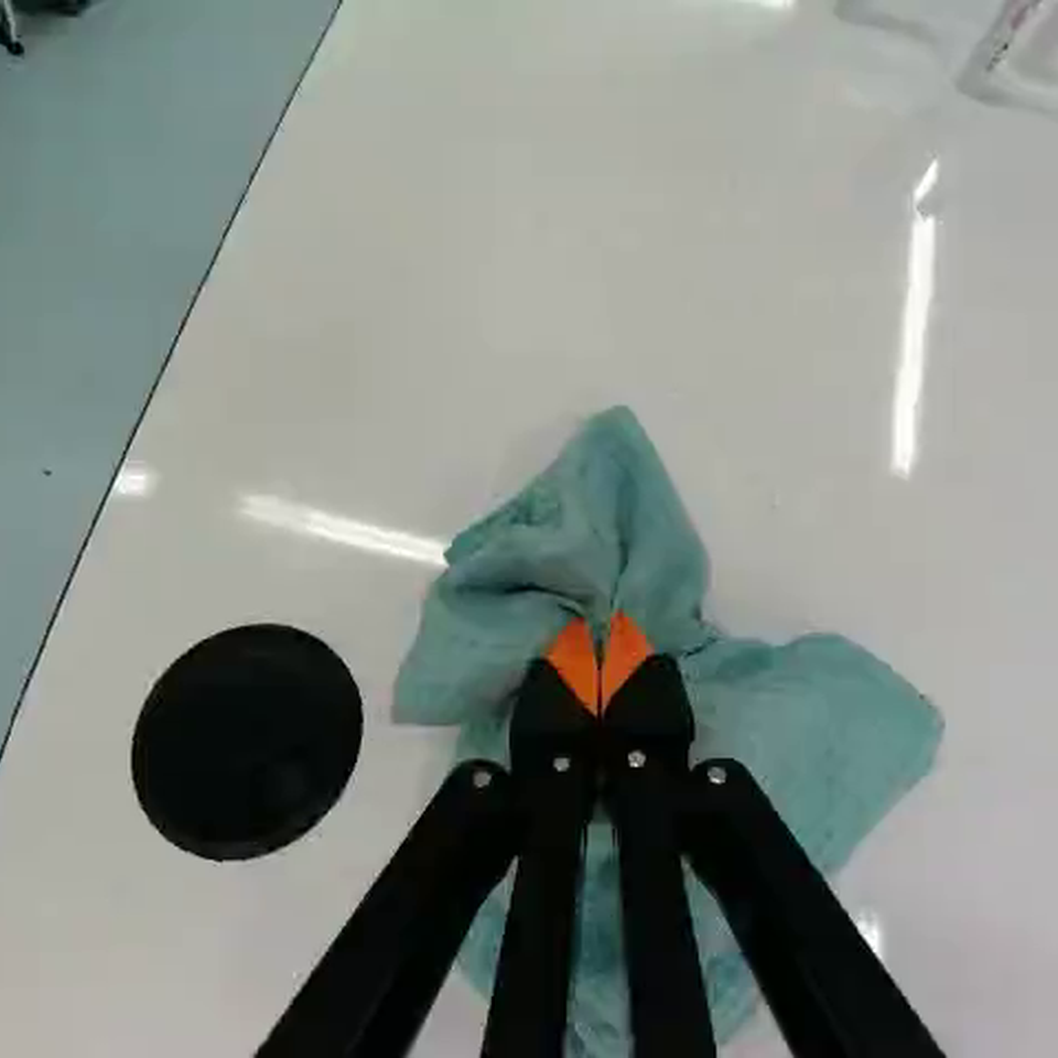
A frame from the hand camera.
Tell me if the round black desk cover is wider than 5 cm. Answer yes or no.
Yes
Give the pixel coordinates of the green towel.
x=807, y=728
